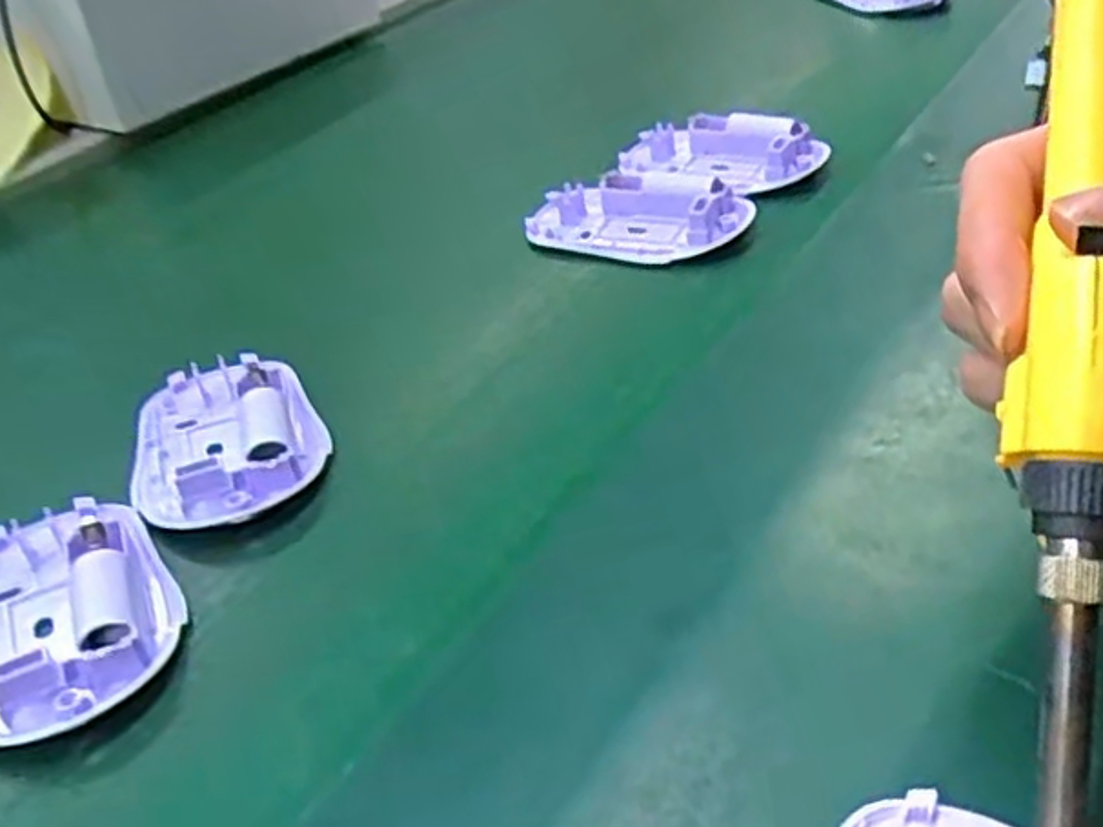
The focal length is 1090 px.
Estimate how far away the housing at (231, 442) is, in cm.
35.6
